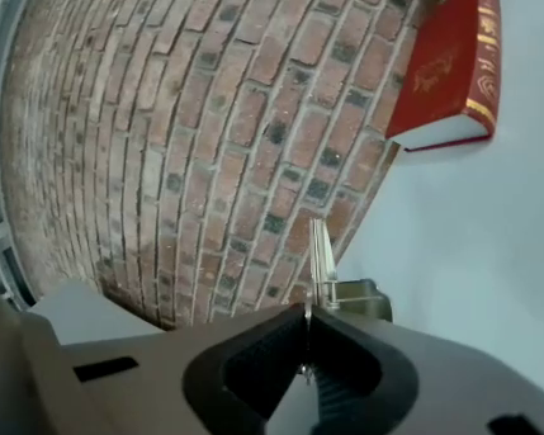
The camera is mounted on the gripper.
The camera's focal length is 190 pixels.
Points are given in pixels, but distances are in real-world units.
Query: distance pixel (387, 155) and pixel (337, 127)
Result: About 110 mm, straight-line.
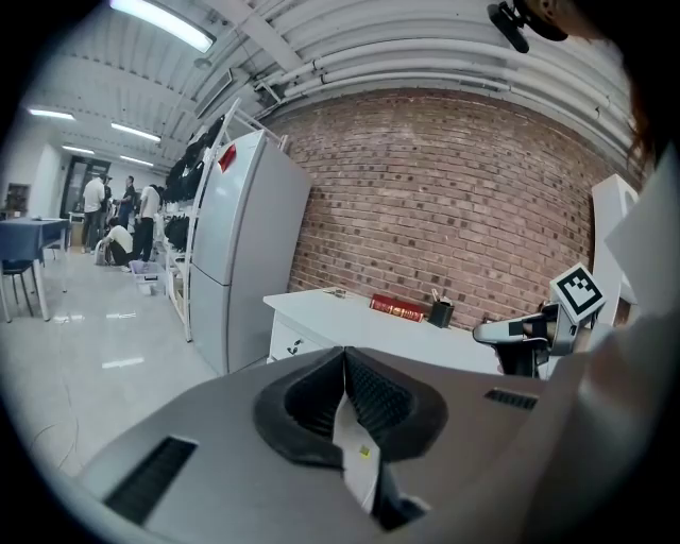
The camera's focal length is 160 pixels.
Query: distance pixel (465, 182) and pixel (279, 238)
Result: About 1229 mm, straight-line.
